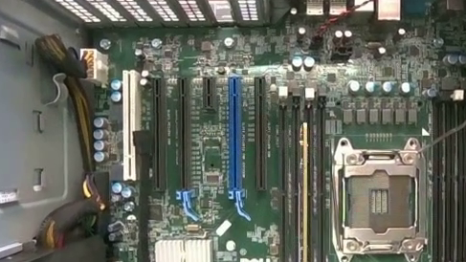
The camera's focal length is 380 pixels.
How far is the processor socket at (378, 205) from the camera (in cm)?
31.0
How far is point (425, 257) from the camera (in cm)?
30.9
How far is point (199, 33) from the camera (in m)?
0.306
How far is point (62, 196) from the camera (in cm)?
27.4
